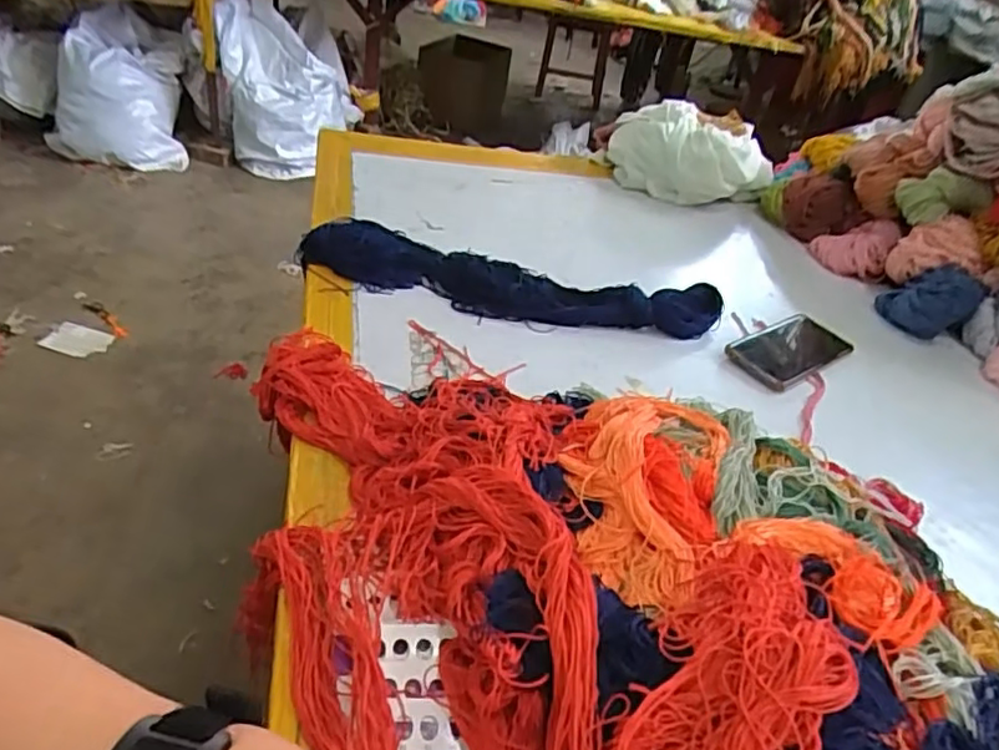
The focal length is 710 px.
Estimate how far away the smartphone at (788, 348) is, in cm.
77.0
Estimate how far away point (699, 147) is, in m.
1.024
